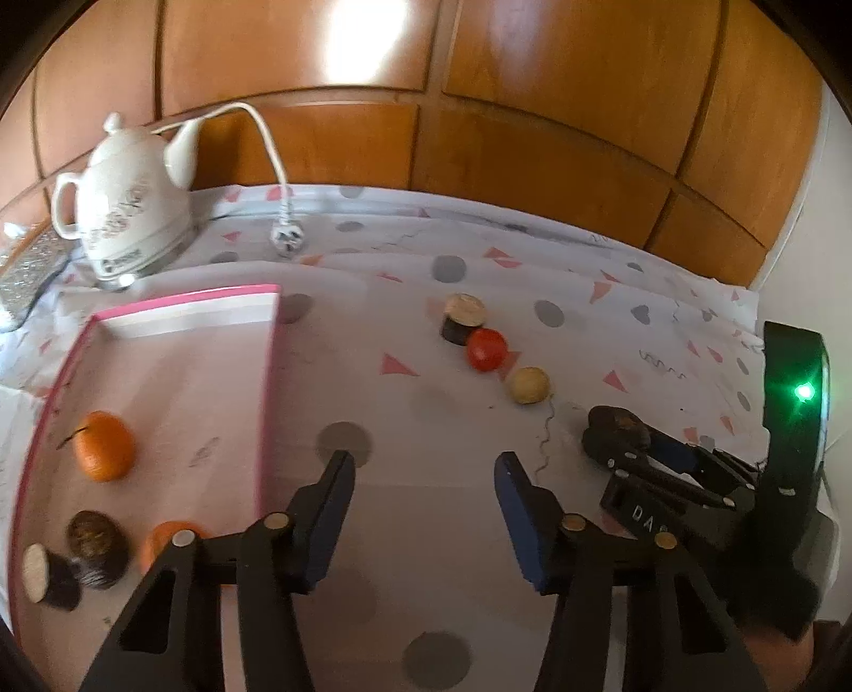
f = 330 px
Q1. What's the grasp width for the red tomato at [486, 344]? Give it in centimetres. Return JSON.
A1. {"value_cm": 3}

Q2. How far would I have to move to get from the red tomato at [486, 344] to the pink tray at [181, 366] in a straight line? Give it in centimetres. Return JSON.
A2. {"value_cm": 21}

